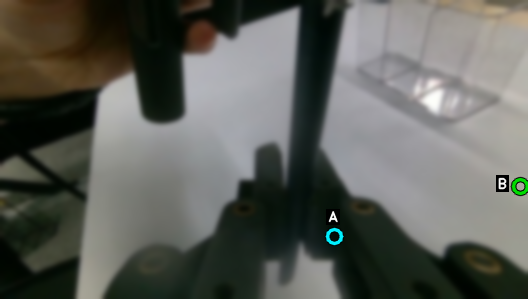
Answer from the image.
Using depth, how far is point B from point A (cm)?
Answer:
The distance of point B from point A is about 17.3 centimetres.
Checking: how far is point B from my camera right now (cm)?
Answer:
From where the picture was taken, point B is about 17.2 centimetres away.
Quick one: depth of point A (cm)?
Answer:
Measured from the camera, point A is 7.7 centimetres away.
